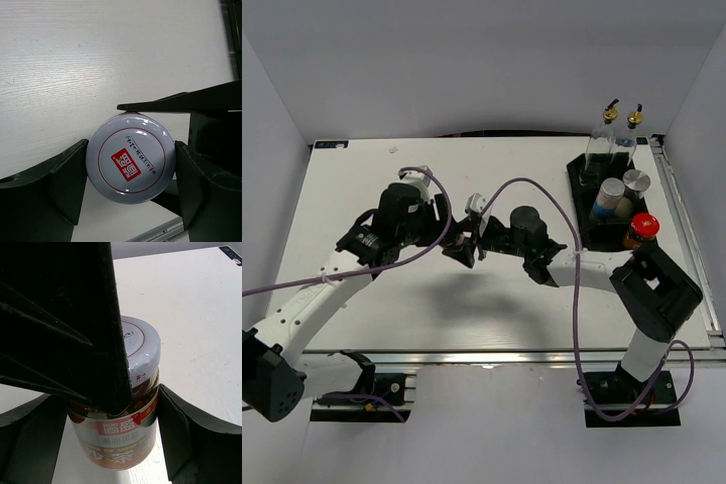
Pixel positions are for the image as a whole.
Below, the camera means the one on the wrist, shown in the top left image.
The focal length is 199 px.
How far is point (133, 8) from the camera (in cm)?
35.6
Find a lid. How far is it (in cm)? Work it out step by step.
Pixel: (133, 151)
Opposite edges: (130, 113), (130, 203)
Span in the image = 203 − 113 = 90 px
Physical span ≈ 5.9 cm
Depth = focal length × physical span / span in the image = 199 × 5.9 / 90 = 13.0 cm
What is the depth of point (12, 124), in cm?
28.3
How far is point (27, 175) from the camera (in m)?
0.080
